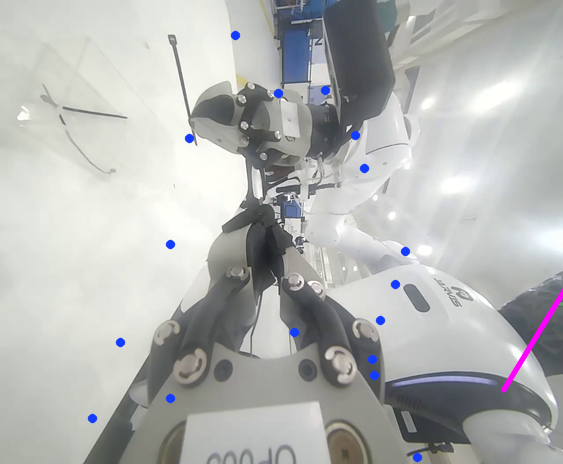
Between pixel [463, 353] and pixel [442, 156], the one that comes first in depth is pixel [463, 353].
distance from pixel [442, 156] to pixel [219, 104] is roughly 6051 millimeters
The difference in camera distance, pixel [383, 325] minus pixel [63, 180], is 193 millimeters.
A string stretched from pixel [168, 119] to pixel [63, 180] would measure 212 millimeters.
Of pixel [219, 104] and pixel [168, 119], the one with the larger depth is pixel [168, 119].
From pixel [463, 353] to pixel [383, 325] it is 115 millimeters.
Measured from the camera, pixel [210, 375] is 60 millimeters away.
